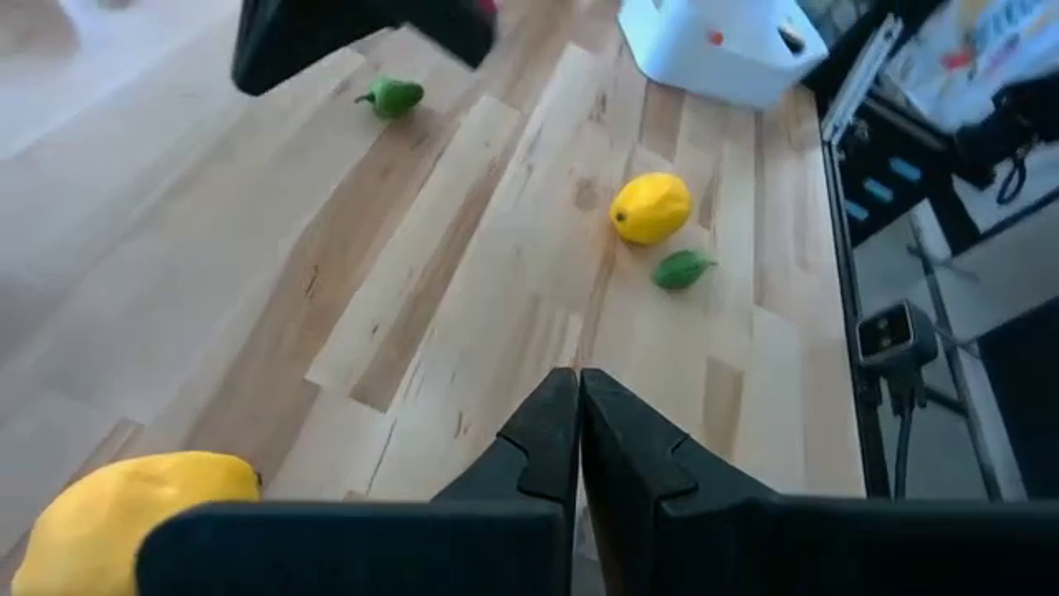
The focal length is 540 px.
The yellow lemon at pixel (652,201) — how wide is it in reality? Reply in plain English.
57 mm wide.
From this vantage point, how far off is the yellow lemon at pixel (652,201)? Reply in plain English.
The camera is 374 mm from the yellow lemon at pixel (652,201).
